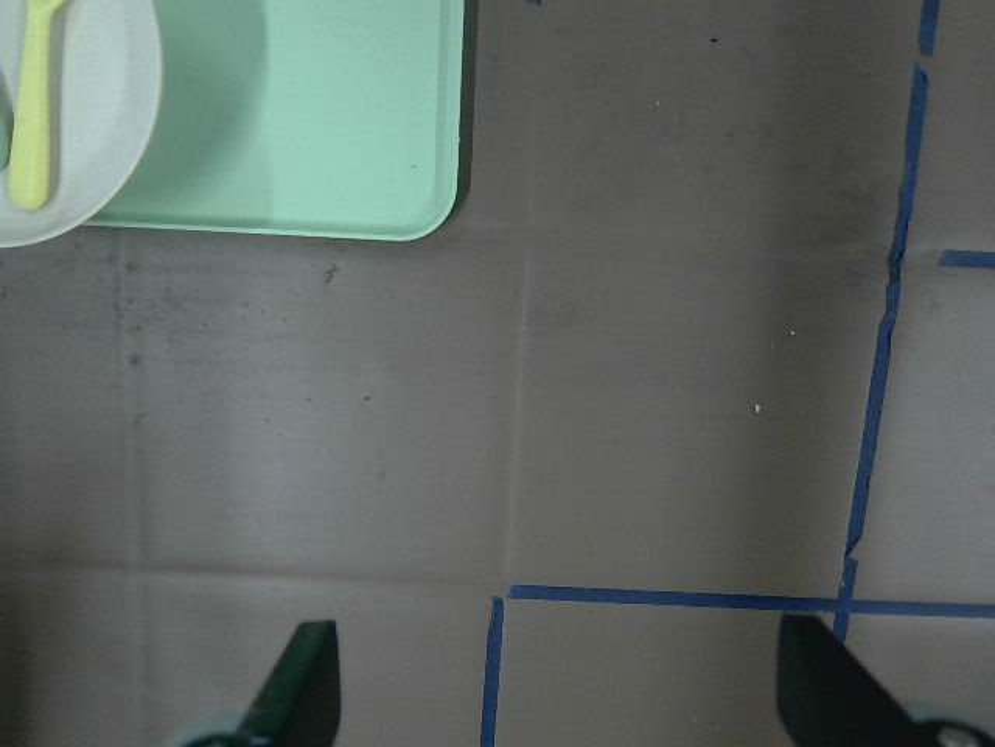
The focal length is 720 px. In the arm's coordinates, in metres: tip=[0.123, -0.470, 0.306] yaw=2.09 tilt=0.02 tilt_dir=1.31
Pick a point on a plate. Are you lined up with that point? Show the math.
Plate: at (104, 39)
Where the gripper would land: (517, 410)
Offset right in the picture ≈ -0.238 m
Offset up in the picture ≈ 0.228 m
Picture right, in the arm's axes = (cos(yaw), sin(yaw)) = (cos(2.09), sin(2.09)) = (-0.496, 0.868)
Picture up, in the arm's axes = (-sin(yaw), cos(yaw)) = (-0.868, -0.496)
Move = offset right * picture right + offset up * picture up = -0.238 * (-0.496, 0.868) + 0.228 * (-0.868, -0.496) = (-0.080, -0.320) m
New position = tip + move = (0.123, -0.470) + (-0.080, -0.320) = (0.043, -0.790) m
Distance to move = sqrt((-0.080)^2 + (-0.320)^2) = 0.330 m
Lined up (within 0.02 m)? 0.330 >= 0.02, so no
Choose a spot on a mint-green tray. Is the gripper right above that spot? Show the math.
Mint-green tray: at (308, 117)
Where the gripper would land: (517, 410)
Offset right in the picture ≈ -0.121 m
Offset up in the picture ≈ 0.181 m
Picture right, in the arm's axes = (cos(yaw), sin(yaw)) = (cos(2.09), sin(2.09)) = (-0.496, 0.868)
Picture up, in the arm's axes = (-sin(yaw), cos(yaw)) = (-0.868, -0.496)
Move = offset right * picture right + offset up * picture up = -0.121 * (-0.496, 0.868) + 0.181 * (-0.868, -0.496) = (-0.097, -0.195) m
New position = tip + move = (0.123, -0.470) + (-0.097, -0.195) = (0.026, -0.665) m
Distance to move = sqrt((-0.097)^2 + (-0.195)^2) = 0.218 m
Lined up (within 0.02 m)? 0.218 >= 0.02, so no
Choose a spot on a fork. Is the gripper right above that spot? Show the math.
Fork: at (28, 182)
Where the gripper would land: (517, 410)
Offset right in the picture ≈ -0.285 m
Offset up in the picture ≈ 0.146 m
Picture right, in the arm's axes = (cos(yaw), sin(yaw)) = (cos(2.09), sin(2.09)) = (-0.496, 0.868)
Picture up, in the arm's axes = (-sin(yaw), cos(yaw)) = (-0.868, -0.496)
Move = offset right * picture right + offset up * picture up = -0.285 * (-0.496, 0.868) + 0.146 * (-0.868, -0.496) = (0.015, -0.320) m
New position = tip + move = (0.123, -0.470) + (0.015, -0.320) = (0.138, -0.790) m
Distance to move = sqrt(0.015^2 + (-0.320)^2) = 0.320 m
Lined up (within 0.02 m)? 0.320 >= 0.02, so no
